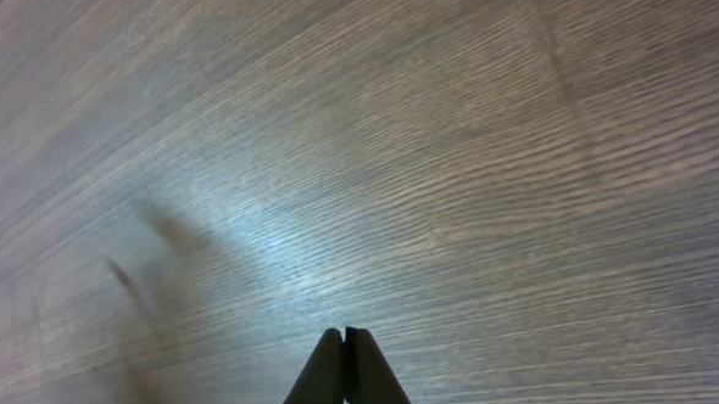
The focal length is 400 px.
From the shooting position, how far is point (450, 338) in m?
0.190

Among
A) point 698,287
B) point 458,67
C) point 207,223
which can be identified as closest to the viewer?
point 698,287

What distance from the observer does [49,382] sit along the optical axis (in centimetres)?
32.7

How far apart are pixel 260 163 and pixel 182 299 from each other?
0.111m

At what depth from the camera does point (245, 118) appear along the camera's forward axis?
9.85 inches

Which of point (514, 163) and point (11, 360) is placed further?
point (11, 360)

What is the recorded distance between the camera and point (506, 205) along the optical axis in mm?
183

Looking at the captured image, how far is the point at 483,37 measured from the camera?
0.628ft

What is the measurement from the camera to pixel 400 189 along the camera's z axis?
20.5cm

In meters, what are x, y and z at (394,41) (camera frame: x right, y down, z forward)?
(0.018, -0.085, 0.210)

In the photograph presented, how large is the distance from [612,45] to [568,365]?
137 mm

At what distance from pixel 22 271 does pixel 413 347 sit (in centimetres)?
37.3

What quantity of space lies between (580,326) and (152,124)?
0.967 feet

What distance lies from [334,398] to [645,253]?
0.505 feet

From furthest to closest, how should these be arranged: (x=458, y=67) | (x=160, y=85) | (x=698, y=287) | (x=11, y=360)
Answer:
(x=11, y=360) > (x=160, y=85) > (x=458, y=67) > (x=698, y=287)

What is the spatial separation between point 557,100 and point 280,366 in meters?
0.202

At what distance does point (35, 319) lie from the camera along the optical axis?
0.340 m

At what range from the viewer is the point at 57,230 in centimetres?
33.3

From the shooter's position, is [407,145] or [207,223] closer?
[407,145]

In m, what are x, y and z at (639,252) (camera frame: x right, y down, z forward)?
(0.113, 0.020, 0.161)

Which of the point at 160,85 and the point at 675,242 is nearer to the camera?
the point at 675,242

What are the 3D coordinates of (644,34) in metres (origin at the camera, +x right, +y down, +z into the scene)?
(0.117, -0.069, 0.164)

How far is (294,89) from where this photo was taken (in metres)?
0.236
